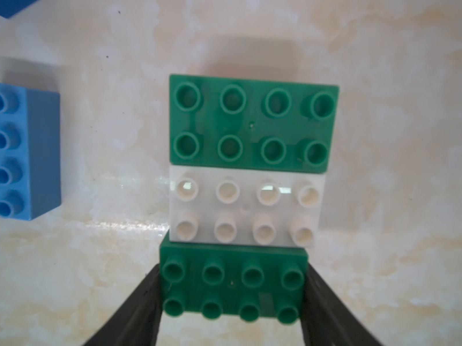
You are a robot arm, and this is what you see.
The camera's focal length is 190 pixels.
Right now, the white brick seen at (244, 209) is 0.04 m from the gripper tips.
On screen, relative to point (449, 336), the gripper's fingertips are higher.
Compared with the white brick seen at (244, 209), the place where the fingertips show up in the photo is lower.
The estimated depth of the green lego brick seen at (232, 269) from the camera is 0.08 m.
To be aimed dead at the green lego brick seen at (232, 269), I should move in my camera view up.
